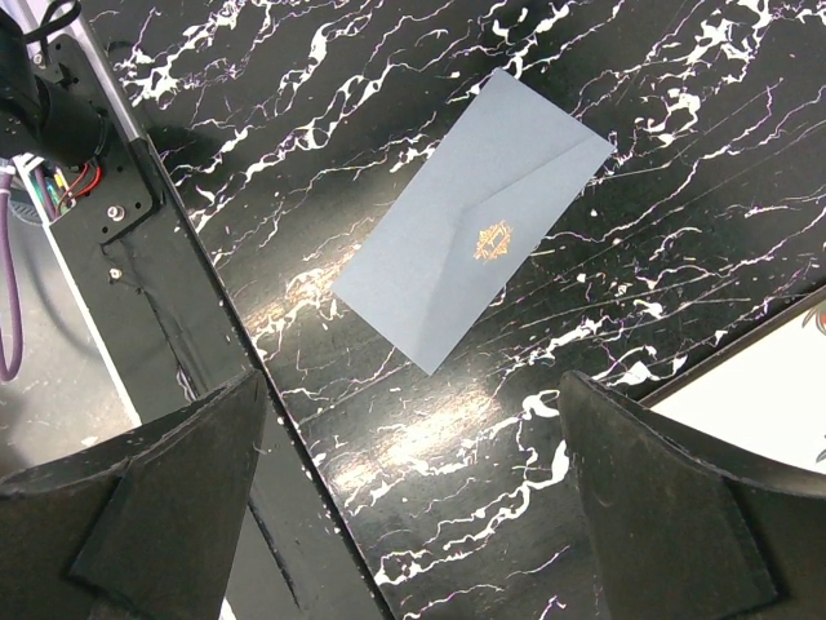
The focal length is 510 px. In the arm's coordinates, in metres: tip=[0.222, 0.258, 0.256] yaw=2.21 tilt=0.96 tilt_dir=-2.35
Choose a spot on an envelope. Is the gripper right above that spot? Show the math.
Envelope: at (514, 160)
Going straight down, the gripper lands at: (481, 364)
Gap right in the picture ~ 0.028 m
Gap up in the picture ~ 0.154 m
Picture right, in the arm's axes = (cos(yaw), sin(yaw)) = (cos(2.21), sin(2.21)) = (-0.597, 0.803)
Picture up, in the arm's axes = (-sin(yaw), cos(yaw)) = (-0.803, -0.597)
Move = gap right * picture right + gap up * picture up = 0.028 * (-0.597, 0.803) + 0.154 * (-0.803, -0.597) = (-0.140, -0.069) m
Goal = tip + move = (0.222, 0.258) + (-0.140, -0.069) = (0.082, 0.189) m
Distance to move = sqrt((-0.140)**2 + (-0.069)**2) = 0.156 m
Lined up (within 0.02 m)? 0.156 >= 0.02, so no
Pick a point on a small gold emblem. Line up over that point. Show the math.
Small gold emblem: at (494, 239)
Going straight down, the gripper lands at: (481, 364)
Gap right in the picture ~ 0.013 m
Gap up in the picture ~ 0.094 m
Picture right, in the arm's axes = (cos(yaw), sin(yaw)) = (cos(2.21), sin(2.21)) = (-0.597, 0.803)
Picture up, in the arm's axes = (-sin(yaw), cos(yaw)) = (-0.803, -0.597)
Move = gap right * picture right + gap up * picture up = 0.013 * (-0.597, 0.803) + 0.094 * (-0.803, -0.597) = (-0.083, -0.046) m
Goal = tip + move = (0.222, 0.258) + (-0.083, -0.046) = (0.139, 0.212) m
Distance to move = sqrt((-0.083)**2 + (-0.046)**2) = 0.095 m
Lined up to begin with (within 0.02 m)? 0.095 >= 0.02, so no
